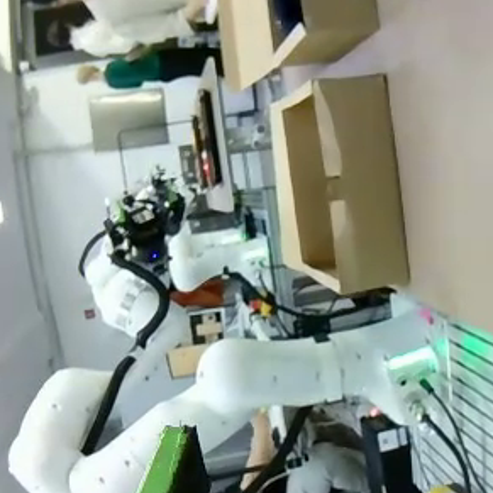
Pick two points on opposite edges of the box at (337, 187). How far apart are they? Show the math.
Actual span: about 23.7 cm
Edges: (325, 81), (349, 293)
Span in pixels = sqrt((349 - 325)^2 + (293 - 81)^2) = 213 px
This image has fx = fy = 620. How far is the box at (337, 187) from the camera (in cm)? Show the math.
Depth = focal length * actual span / span in pixels = 620 * 23.7 / 213 = 69.0 cm
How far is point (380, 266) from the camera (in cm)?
69.8
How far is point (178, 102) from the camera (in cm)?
558.2
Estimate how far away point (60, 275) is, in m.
5.351
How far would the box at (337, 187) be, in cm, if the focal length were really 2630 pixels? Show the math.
Depth = focal length * actual span / span in pixels = 2630 * 23.7 / 213 = 292.6 cm
